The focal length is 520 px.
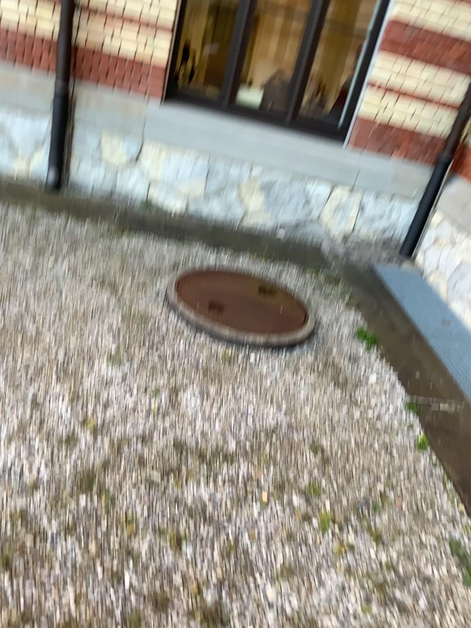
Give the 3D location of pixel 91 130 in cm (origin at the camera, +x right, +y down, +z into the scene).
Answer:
(-120, -148, 432)

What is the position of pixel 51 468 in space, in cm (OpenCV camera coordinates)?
(-68, 60, 191)

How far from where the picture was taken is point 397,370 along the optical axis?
10.3ft

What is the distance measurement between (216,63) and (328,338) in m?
2.72

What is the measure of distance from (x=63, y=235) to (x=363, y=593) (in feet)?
10.2

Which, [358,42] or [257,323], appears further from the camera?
[358,42]

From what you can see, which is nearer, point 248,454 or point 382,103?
point 248,454

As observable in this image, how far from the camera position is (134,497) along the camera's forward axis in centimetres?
188

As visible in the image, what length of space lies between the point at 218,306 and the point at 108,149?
2.02 m

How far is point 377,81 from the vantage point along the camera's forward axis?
4.41 metres

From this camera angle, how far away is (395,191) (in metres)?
4.75

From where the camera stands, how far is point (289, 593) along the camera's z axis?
1677 millimetres

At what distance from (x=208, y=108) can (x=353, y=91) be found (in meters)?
1.28

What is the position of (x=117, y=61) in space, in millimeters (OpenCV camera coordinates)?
(-941, -1979, 4168)

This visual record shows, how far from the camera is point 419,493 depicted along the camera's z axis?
2.24 metres

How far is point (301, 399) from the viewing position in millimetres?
2652

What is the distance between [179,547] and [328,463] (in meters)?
0.81

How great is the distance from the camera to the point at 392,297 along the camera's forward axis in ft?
13.6

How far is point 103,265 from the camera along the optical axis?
3.54 metres

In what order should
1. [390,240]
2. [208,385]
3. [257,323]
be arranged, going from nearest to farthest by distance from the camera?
1. [208,385]
2. [257,323]
3. [390,240]

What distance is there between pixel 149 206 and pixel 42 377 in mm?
2563

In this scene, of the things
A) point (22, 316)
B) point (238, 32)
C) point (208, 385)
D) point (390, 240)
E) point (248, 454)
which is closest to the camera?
point (248, 454)
